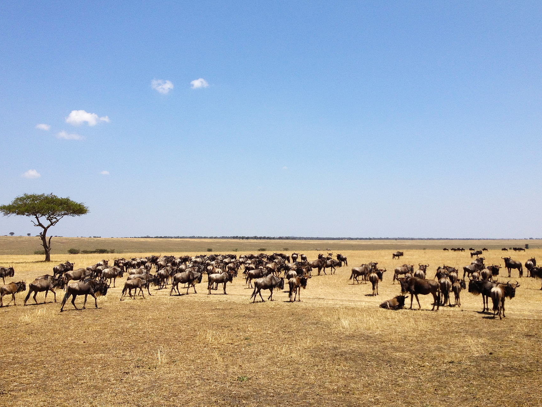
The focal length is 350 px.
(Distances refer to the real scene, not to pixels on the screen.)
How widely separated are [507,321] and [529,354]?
4.93 meters

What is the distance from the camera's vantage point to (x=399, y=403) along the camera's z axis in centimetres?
781

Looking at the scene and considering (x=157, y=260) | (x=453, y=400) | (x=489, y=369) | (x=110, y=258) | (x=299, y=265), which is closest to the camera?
(x=453, y=400)

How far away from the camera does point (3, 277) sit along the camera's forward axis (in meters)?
27.8

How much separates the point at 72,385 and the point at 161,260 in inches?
1188

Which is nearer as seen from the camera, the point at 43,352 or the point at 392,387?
the point at 392,387

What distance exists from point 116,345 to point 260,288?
34.8 feet

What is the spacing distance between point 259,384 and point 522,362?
24.7 feet

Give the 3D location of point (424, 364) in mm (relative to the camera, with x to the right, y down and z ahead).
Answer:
(4385, 4617, 10057)

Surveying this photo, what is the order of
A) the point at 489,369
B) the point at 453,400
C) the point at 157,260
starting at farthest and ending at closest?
the point at 157,260 → the point at 489,369 → the point at 453,400

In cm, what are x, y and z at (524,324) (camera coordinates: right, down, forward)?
(1012, 488, 1425)

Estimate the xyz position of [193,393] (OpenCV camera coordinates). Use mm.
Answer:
(-1850, 4530, 8215)

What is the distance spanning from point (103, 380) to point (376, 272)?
2294 centimetres

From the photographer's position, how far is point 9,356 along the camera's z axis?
10648 mm

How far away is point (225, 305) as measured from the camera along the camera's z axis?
19579mm

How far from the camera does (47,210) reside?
54.6 metres

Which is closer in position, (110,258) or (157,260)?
(157,260)

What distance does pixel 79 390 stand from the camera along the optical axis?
8218 mm

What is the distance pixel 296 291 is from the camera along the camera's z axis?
71.9 feet

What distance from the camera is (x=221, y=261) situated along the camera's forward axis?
39819 millimetres

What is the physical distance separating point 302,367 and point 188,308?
1024 centimetres

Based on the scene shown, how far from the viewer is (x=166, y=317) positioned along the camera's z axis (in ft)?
53.5

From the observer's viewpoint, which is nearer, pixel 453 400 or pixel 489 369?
pixel 453 400
